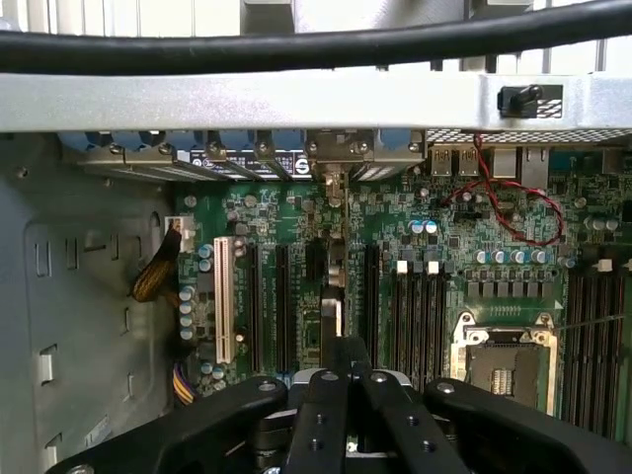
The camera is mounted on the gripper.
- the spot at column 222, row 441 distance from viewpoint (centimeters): 9.2
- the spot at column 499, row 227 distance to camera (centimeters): 27.0
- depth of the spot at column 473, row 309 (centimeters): 27.3
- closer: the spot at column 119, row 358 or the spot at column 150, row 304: spot at column 119, row 358
